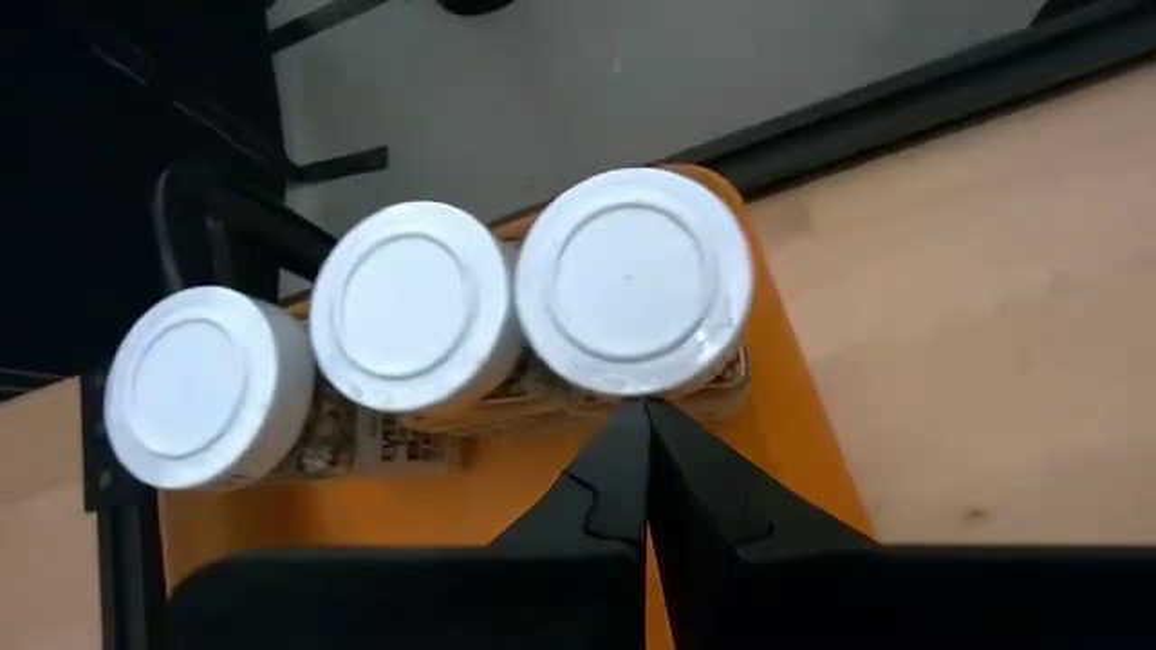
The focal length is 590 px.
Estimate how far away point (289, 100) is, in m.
1.370
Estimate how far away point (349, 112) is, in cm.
132.6
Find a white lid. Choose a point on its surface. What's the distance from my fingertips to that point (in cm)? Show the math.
Where the fingertips would meet: at (636, 432), depth ~ 11.0 cm
White lid: at (636, 277), depth ~ 10.8 cm
Forward = object depth - fingertip depth = 10.8 - 11.0 = -0.2 cm
Right of the fingertips ~ 0.0 cm
Down from the fingertips ~ -2.9 cm
Distance = sqrt(forward**2 + right**2 + down**2) = sqrt((-0.2)**2 + 0.0**2 + (-2.9)**2) = 2.9 cm
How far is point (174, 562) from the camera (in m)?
0.168
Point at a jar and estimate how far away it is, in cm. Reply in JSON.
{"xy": [416, 334], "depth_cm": 11.5}
